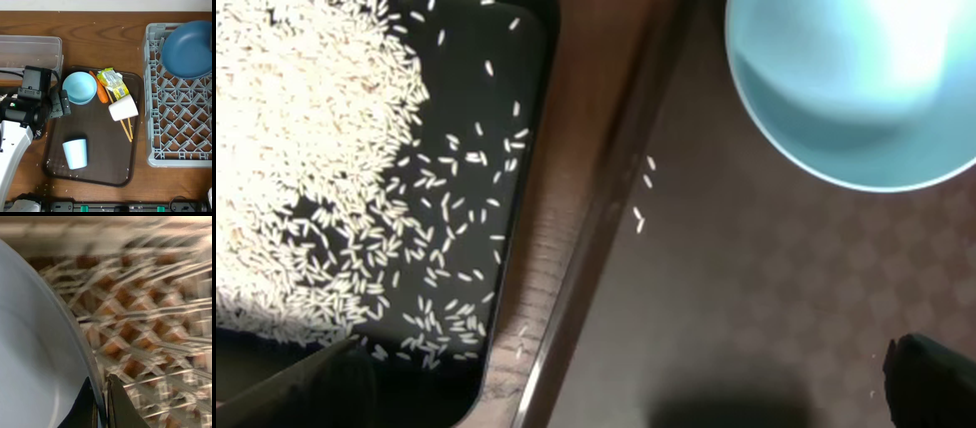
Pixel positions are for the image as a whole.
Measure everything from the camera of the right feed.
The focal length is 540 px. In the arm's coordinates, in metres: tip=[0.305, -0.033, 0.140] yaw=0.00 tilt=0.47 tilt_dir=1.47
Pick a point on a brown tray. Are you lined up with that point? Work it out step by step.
Brown tray: at (763, 291)
Going straight down, the gripper lands at: (611, 253)
Offset right in the picture ≈ 0.069 m
Offset up in the picture ≈ -0.017 m
Picture right, in the arm's axes = (cos(yaw), sin(yaw)) = (cos(0.00), sin(0.00)) = (1.000, 0.000)
Picture up, in the arm's axes = (-sin(yaw), cos(yaw)) = (0.000, 1.000)
Move = offset right · picture right + offset up · picture up = 0.069 · (1.000, 0.000) + (-0.017) · (0.000, 1.000) = (0.069, -0.017) m
New position = tip + move = (0.305, -0.033) + (0.069, -0.017) = (0.374, -0.050) m
Distance to move = √(0.069² + (-0.017)²) = 0.071 m
Lined up (within 0.02 m)? 0.071 ≥ 0.02, so no
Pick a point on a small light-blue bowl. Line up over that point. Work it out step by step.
Small light-blue bowl: at (885, 32)
Going straight down, the gripper lands at: (611, 253)
Offset right in the picture ≈ 0.120 m
Offset up in the picture ≈ 0.099 m
Picture right, in the arm's axes = (cos(yaw), sin(yaw)) = (cos(0.00), sin(0.00)) = (1.000, 0.000)
Picture up, in the arm's axes = (-sin(yaw), cos(yaw)) = (0.000, 1.000)
Move = offset right · picture right + offset up · picture up = 0.120 · (1.000, 0.000) + 0.099 · (0.000, 1.000) = (0.120, 0.099) m
New position = tip + move = (0.305, -0.033) + (0.120, 0.099) = (0.425, 0.066) m
Distance to move = √(0.120² + 0.099²) = 0.156 m
Lined up to begin with (within 0.02 m)? 0.156 ≥ 0.02, so no
